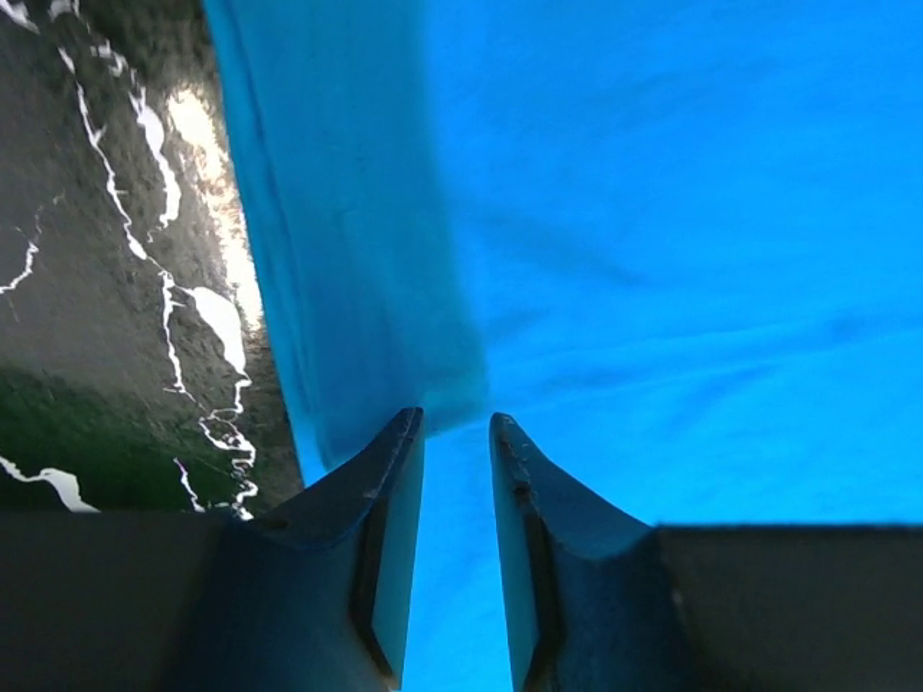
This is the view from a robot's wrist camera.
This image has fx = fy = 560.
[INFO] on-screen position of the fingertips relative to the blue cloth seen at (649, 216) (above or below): Below.
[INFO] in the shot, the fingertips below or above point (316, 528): Above.
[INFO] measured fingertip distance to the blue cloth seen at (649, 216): 73mm.
